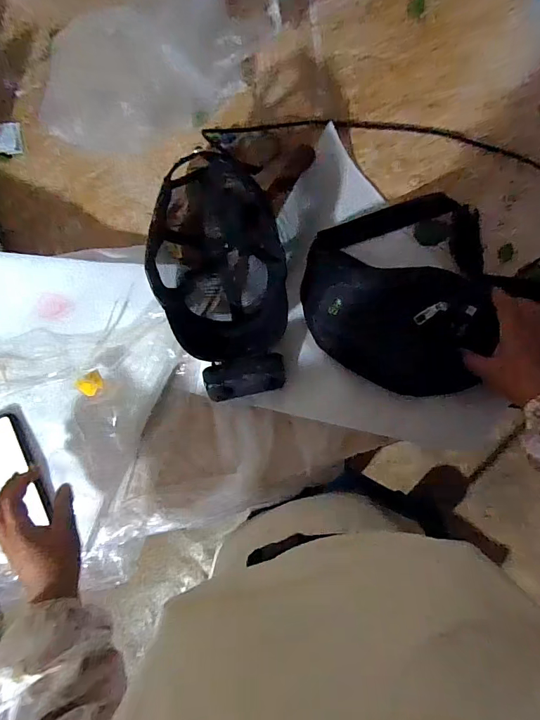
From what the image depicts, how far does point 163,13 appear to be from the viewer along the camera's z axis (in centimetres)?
51.9

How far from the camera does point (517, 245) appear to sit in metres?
0.536

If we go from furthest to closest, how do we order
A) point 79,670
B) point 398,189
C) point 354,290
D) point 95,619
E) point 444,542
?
point 398,189 > point 354,290 > point 95,619 > point 79,670 > point 444,542

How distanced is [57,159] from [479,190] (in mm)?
616

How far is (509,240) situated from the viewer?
0.540 meters

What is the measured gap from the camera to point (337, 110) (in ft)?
1.939

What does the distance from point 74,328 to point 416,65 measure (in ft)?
2.012

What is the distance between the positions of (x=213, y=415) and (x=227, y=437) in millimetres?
35

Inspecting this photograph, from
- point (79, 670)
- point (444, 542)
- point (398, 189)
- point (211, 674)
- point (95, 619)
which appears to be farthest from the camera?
point (398, 189)

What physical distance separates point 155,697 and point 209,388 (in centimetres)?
31.7

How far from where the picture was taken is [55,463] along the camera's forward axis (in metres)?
0.529

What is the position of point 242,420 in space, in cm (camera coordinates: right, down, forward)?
(-3.6, 8.1, 53.2)

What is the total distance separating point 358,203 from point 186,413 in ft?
1.218

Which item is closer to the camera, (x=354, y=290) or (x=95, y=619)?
(x=95, y=619)

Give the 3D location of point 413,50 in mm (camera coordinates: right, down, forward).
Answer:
(205, -444, 593)

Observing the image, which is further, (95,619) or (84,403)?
(84,403)

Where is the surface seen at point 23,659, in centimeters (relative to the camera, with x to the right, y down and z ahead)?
(-21.2, 25.8, 33.8)

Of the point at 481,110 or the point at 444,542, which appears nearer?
the point at 444,542

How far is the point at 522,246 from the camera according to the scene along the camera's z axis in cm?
53.3

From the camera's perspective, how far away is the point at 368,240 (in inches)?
22.28

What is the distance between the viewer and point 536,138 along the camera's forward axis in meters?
0.562

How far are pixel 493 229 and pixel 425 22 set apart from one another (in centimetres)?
32.3

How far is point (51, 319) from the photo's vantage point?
1.852 feet
